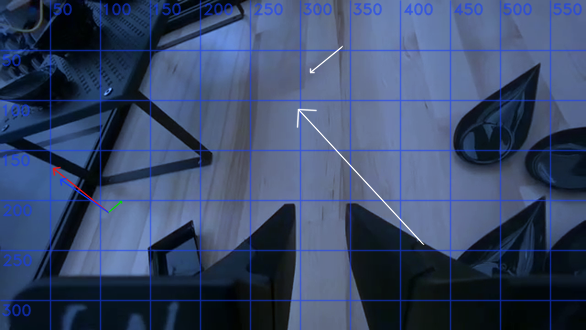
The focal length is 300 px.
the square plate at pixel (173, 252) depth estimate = 0.33 metres
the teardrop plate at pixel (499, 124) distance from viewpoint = 0.24 metres
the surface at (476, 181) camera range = 0.24 metres
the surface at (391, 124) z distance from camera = 0.30 metres
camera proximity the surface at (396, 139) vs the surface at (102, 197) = The surface at (396, 139)
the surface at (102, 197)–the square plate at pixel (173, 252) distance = 0.19 metres
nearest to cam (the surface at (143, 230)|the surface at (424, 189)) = The surface at (424, 189)
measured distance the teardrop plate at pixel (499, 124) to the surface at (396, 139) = 0.09 metres
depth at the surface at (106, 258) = 0.37 metres
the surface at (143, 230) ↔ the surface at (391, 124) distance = 0.32 metres
